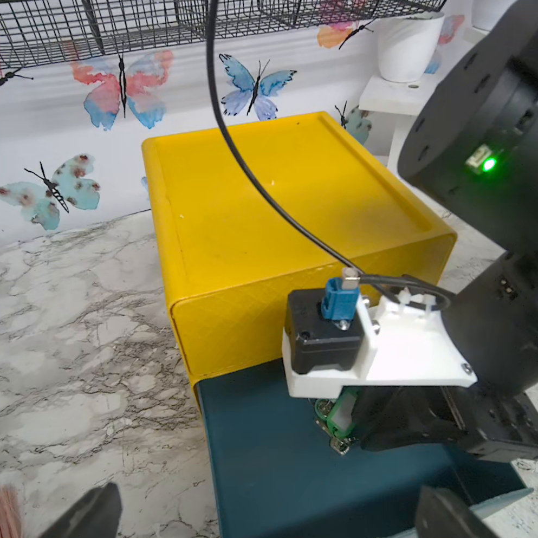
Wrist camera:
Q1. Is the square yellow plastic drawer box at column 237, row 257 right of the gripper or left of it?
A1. left

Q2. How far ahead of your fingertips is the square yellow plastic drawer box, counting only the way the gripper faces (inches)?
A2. 5.5in

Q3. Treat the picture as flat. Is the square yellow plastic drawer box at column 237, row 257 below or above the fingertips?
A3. above

